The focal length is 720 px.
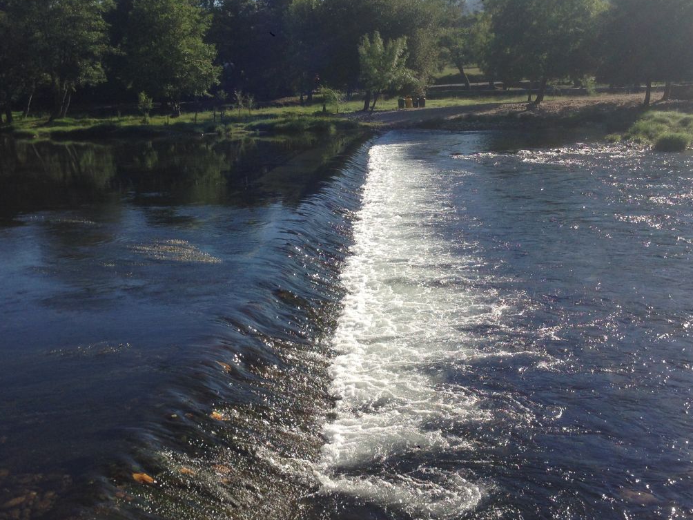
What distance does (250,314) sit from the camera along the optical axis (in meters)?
10.9

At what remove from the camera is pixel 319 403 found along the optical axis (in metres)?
8.77

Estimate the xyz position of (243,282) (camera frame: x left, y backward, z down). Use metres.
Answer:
(1.78, -12.58, 0.39)

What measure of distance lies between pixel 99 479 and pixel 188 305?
17.1 feet

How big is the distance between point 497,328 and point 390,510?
5175 mm

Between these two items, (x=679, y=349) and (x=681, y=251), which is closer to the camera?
(x=679, y=349)

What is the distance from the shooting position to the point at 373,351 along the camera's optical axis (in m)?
10.5

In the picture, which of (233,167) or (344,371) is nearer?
(344,371)

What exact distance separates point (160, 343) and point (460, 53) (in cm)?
6738

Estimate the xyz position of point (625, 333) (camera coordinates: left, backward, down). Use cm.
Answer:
(-421, -1093, 112)

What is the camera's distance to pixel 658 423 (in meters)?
8.22

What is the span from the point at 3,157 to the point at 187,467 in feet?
119

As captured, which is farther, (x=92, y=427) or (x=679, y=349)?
(x=679, y=349)

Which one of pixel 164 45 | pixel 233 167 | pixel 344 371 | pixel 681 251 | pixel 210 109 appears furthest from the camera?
pixel 210 109

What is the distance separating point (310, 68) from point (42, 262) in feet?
148

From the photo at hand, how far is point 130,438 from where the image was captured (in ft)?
22.9

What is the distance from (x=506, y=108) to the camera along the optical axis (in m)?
52.3

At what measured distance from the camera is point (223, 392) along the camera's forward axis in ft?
27.1

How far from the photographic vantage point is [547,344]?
10.5 meters

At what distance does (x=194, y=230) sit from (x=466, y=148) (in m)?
22.5

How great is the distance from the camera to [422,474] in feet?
23.4

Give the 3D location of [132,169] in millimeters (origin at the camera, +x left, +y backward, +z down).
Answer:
(9432, -31850, -3977)

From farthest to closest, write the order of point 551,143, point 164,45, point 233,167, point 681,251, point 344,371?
point 164,45 → point 551,143 → point 233,167 → point 681,251 → point 344,371
